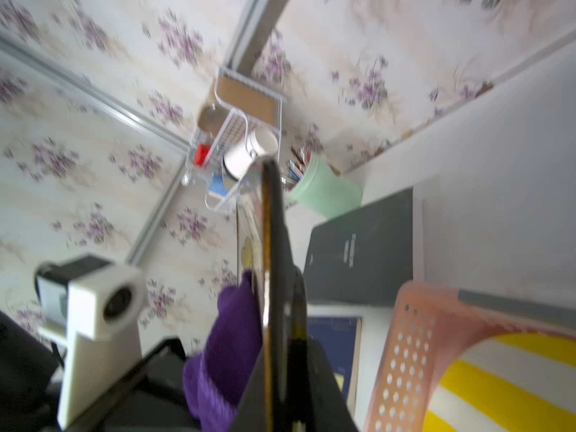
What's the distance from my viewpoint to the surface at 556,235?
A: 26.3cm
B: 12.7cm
A
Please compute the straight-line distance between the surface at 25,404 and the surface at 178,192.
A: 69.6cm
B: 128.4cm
A
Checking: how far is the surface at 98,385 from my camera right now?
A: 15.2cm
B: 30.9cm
A
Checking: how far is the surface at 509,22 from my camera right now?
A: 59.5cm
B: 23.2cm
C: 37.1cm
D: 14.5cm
C
